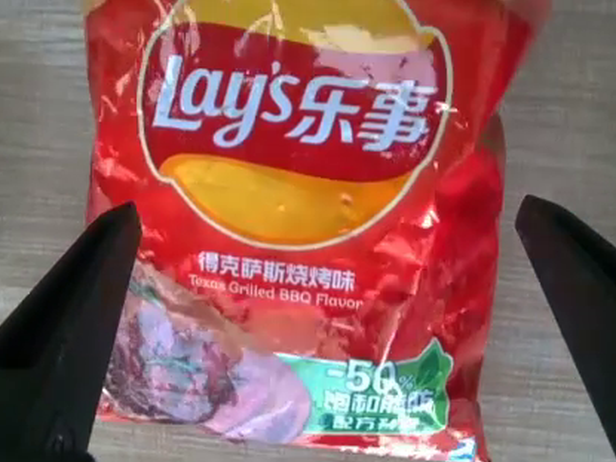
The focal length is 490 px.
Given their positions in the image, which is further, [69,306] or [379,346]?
[379,346]

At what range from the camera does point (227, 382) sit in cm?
15.6

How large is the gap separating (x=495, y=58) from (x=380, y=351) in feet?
0.285

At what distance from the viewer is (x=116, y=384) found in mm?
169

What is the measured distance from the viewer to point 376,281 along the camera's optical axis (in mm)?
140

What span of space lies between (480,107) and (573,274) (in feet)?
0.167

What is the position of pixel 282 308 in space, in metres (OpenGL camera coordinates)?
(-0.008, -0.023, -0.144)

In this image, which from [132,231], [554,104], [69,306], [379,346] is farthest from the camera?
[554,104]

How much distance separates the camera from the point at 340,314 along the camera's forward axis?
5.62 inches

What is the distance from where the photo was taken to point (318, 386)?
5.99 inches

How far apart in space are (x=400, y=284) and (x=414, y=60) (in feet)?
0.199

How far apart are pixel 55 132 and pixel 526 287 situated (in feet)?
0.678

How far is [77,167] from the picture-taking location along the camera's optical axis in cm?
20.6

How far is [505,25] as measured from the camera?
0.411ft

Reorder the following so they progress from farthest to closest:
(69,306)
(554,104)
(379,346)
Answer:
(554,104)
(379,346)
(69,306)

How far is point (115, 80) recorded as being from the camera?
0.434 feet

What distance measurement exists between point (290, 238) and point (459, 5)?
0.073 meters

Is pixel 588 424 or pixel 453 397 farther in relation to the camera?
pixel 588 424

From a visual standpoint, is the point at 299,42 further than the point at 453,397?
No

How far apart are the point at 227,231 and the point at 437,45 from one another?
0.073m

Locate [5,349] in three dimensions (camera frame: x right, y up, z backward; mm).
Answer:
(-47, -19, -74)

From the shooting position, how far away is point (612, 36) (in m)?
0.182

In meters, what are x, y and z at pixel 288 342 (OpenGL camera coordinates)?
(-0.006, -0.034, -0.147)
